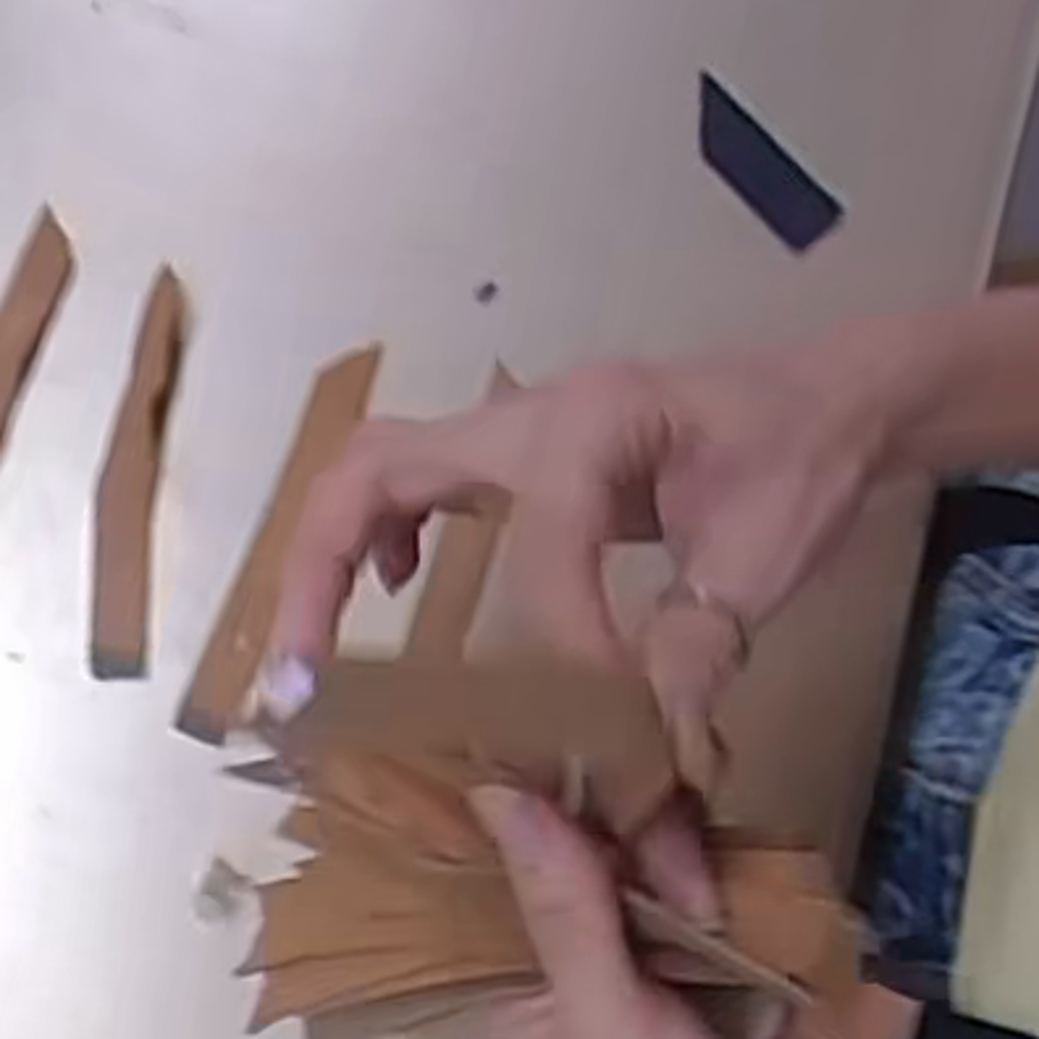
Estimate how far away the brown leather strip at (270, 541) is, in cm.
45.1
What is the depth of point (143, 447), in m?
0.446
